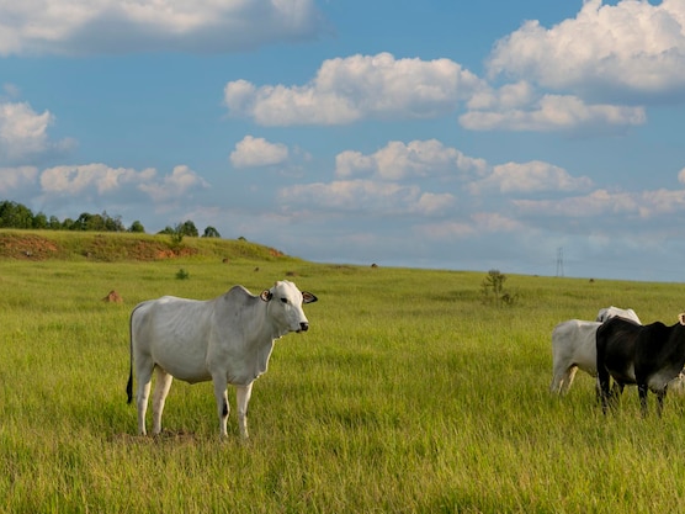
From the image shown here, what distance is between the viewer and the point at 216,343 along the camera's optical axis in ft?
28.5

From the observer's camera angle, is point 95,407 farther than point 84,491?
Yes

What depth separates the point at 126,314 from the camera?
938 inches

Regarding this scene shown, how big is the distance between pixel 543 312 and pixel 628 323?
18.1 metres

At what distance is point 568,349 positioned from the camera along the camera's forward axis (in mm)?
10884

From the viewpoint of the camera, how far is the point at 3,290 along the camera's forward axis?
102 feet

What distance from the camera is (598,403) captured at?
1043 centimetres

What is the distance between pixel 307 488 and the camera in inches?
258

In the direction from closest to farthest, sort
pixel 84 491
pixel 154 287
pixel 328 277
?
1. pixel 84 491
2. pixel 154 287
3. pixel 328 277

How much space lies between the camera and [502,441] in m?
7.75

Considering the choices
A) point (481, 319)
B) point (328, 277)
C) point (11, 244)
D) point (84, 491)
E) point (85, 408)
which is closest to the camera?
point (84, 491)

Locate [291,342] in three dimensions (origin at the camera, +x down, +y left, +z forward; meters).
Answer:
(2.10, 1.26, 17.51)

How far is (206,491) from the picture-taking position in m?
6.43

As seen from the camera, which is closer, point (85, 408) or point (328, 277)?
point (85, 408)

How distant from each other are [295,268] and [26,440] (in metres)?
51.1

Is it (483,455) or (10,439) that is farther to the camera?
(10,439)

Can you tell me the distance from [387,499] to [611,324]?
18.0 ft

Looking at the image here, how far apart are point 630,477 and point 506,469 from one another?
1.07 m

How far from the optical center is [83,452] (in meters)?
7.77

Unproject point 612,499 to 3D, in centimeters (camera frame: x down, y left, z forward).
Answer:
(192, -214, 557)

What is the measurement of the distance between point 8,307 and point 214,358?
21493 millimetres

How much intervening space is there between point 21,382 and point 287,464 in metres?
7.60

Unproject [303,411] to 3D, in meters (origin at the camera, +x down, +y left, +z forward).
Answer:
(2.23, 0.56, 10.23)
